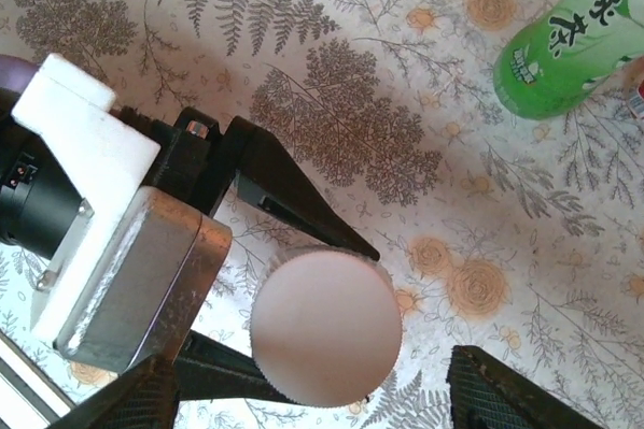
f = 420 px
If the camera fired its flash, would the white cap at (325, 328) catch less of that light than the green bottle at (578, 43)? no
If the picture loses rows of pixels from its top, does the white cap at (325, 328) outlast the green bottle at (578, 43)? yes
A horizontal line sweeps down the photo from the top edge. Which of the white cap at (325, 328) or the green bottle at (578, 43) does it touch first? the green bottle
First claim: the green bottle at (578, 43) is not nearer the camera than the white cap at (325, 328). Second claim: the white cap at (325, 328) is not nearer the camera than the green bottle at (578, 43). Which is mistaken, the second claim or the first claim? the second claim
Reading this photo right to left, which comes first, the white cap at (325, 328) or the green bottle at (578, 43)? the green bottle
If a cover slid in from the right edge of the image, would the green bottle at (578, 43) be hidden before or after the white cap at (325, 328)? before
